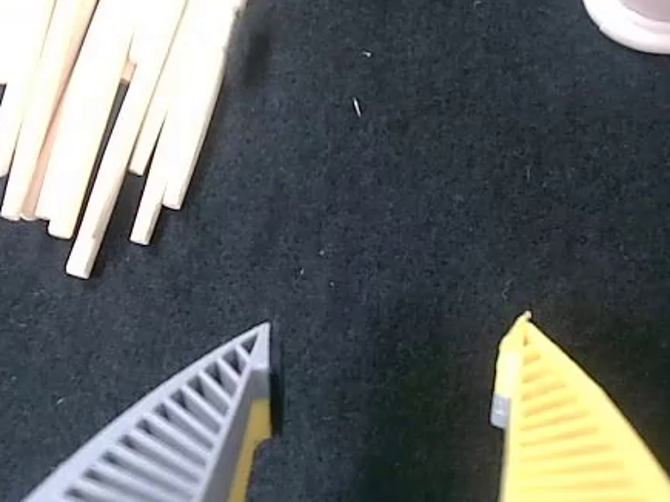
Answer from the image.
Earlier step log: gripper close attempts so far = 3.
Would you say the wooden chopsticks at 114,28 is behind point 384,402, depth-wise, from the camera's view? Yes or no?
Yes.
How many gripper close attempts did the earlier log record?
The log recorded 3 gripper close attempts.
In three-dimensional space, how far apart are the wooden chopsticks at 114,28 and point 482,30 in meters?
0.096 m.
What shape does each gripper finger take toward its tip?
A tapered, pointed wedge
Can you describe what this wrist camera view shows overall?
Several pale wooden sticks lie in a loose bundle on a dark, fabric-like surface at the upper left. A gray ribbed gripper finger and a yellow one reach in from the bottom, with an open gap between them. Part of a pale, rounded object shows at the upper right corner.
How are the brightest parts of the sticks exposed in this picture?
Overexposed, almost white
